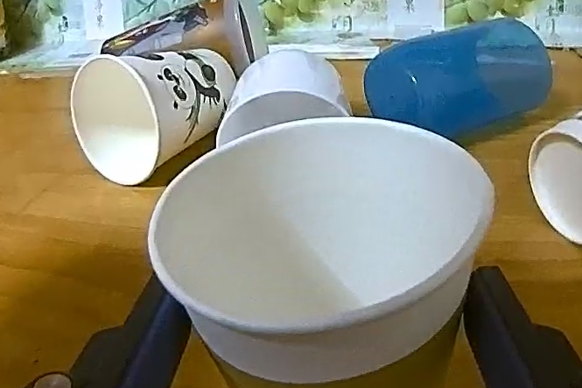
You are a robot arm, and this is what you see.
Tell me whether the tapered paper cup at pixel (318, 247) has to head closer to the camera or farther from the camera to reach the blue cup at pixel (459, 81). Farther
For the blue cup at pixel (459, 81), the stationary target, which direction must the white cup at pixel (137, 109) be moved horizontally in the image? Right
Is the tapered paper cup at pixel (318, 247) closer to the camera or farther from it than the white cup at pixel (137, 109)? Closer
